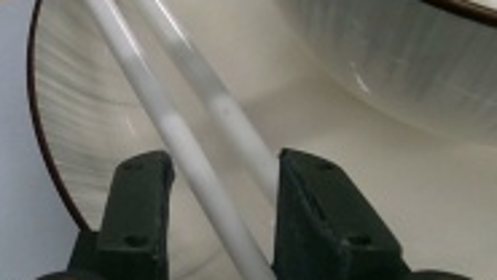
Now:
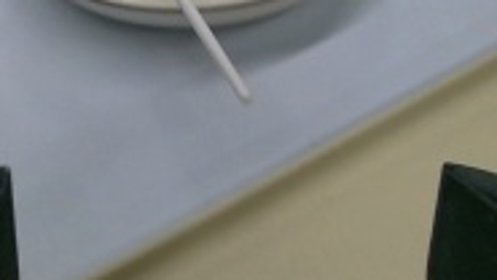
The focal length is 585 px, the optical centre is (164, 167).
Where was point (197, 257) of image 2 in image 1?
out of view
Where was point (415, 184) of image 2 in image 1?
out of view
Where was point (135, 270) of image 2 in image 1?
out of view
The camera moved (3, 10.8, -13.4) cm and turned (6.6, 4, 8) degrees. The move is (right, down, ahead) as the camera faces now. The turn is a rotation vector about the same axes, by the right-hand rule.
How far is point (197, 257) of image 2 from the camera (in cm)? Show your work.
Match in image 1: out of view, so can't triangulate
Depth by eye ≈ 19.6 cm
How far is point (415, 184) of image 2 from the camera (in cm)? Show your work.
Match in image 1: out of view, so can't triangulate
Depth by eye ≈ 20.7 cm
